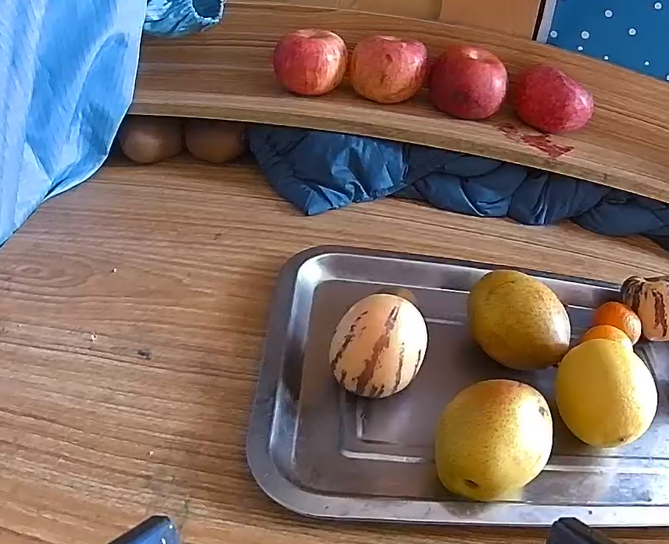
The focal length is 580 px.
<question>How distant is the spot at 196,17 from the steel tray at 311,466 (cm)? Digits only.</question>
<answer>39.1</answer>
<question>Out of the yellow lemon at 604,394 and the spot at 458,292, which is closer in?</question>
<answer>yellow lemon at 604,394</answer>
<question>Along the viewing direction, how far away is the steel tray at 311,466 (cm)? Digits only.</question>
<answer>26.6</answer>
